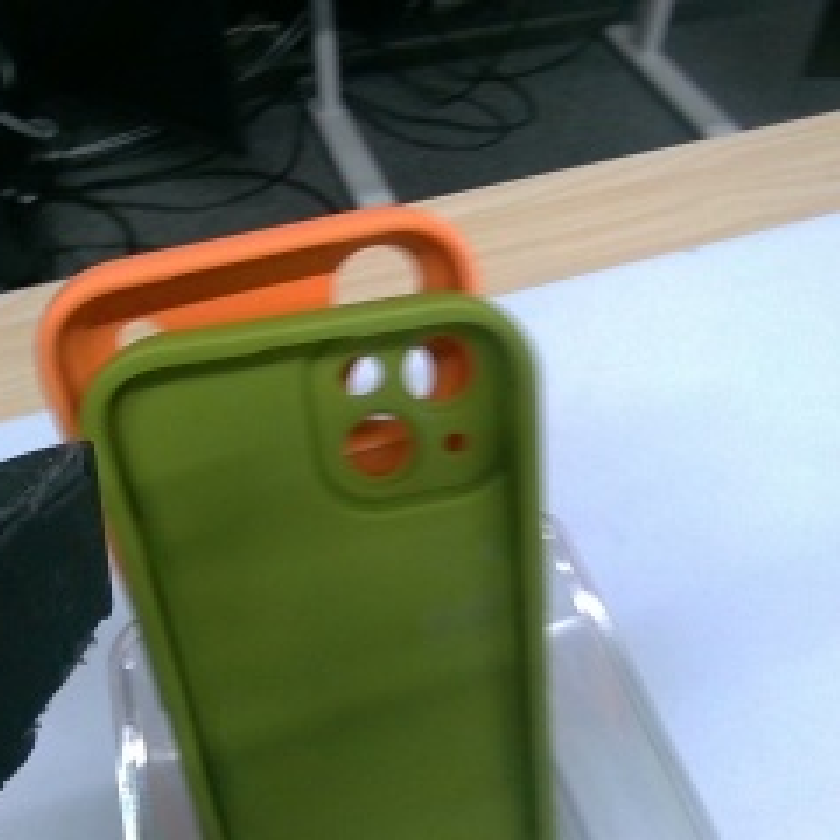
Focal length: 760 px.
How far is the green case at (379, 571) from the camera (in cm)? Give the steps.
Real span ≈ 7.7 cm
Endpoints: (127, 582), (540, 564)
Span in pixels = √((540 − 127)² + (582 − 564)²) = 413 px
Distance = focal length × real span ÷ span in pixels = 760 × 7.7 ÷ 413 = 14.2 cm
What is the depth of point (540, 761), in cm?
16.5
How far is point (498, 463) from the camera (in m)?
0.143
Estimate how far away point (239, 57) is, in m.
1.792
